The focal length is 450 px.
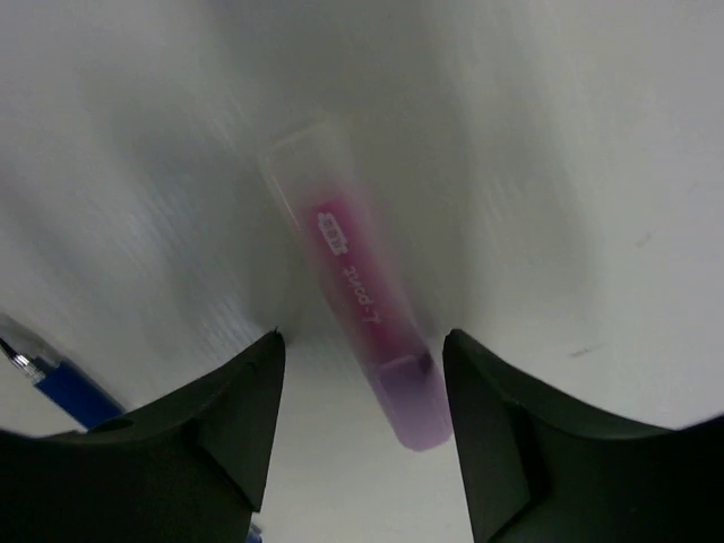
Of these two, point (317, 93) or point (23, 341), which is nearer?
point (317, 93)

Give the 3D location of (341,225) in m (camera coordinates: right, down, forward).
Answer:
(-0.008, -0.015, 0.126)

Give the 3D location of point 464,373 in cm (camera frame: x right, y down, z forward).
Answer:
(2.4, 2.5, 11.5)

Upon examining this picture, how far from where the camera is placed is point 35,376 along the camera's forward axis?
0.483 feet

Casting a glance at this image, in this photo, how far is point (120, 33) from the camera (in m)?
0.109

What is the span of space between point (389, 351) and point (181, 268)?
70mm

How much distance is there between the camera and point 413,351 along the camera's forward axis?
0.471 ft

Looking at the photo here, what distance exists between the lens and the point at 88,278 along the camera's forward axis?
136 mm

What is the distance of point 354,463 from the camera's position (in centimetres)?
17.9

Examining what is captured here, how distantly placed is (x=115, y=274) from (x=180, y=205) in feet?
0.103

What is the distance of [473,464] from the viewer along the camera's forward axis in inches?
4.19

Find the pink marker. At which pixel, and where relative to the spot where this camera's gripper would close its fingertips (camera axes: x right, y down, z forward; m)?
(353,307), offset (-0.002, -0.012, -0.012)

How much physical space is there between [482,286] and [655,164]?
0.065 meters

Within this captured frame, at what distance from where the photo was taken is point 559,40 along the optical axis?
0.390ft

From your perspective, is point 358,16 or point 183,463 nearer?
point 183,463

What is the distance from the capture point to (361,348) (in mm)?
145

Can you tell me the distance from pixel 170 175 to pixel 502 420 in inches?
4.20

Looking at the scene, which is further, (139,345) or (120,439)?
(139,345)
